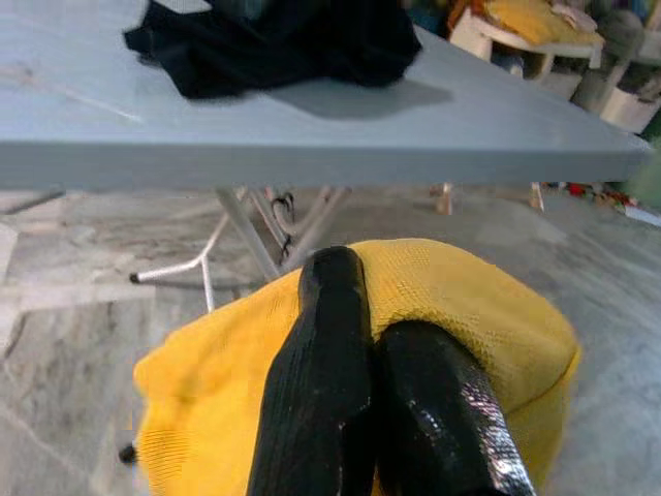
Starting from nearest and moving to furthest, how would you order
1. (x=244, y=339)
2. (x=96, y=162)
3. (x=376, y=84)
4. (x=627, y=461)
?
(x=244, y=339) < (x=96, y=162) < (x=376, y=84) < (x=627, y=461)

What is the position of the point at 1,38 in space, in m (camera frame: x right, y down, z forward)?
(-0.312, -0.197, 0.393)

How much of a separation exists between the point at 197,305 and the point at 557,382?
1147 mm

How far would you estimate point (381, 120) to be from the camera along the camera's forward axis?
39.9 cm

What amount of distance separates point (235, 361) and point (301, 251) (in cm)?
62.7

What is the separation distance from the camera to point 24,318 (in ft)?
3.378

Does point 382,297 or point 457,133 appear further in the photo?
point 457,133

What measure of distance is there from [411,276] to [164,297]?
1.183 metres

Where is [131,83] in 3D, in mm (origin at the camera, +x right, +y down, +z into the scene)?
(-175, -143, 360)

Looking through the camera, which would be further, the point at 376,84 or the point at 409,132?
the point at 376,84

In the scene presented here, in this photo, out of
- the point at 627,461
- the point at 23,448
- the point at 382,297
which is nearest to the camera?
the point at 382,297

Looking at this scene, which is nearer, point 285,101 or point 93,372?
point 285,101

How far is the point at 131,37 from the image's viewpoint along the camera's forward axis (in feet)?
1.296

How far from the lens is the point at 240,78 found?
1.249 ft

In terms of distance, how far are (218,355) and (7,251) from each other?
139.8 cm

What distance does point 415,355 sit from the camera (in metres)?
0.061

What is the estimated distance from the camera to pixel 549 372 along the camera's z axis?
85mm

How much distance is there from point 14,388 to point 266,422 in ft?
3.654

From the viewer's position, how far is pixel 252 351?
110mm

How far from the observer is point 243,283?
124.0 centimetres

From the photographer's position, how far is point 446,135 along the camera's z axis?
0.403m

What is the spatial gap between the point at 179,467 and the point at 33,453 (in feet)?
3.109

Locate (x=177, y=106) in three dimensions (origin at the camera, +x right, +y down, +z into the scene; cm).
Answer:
(-12.7, -11.5, 33.9)
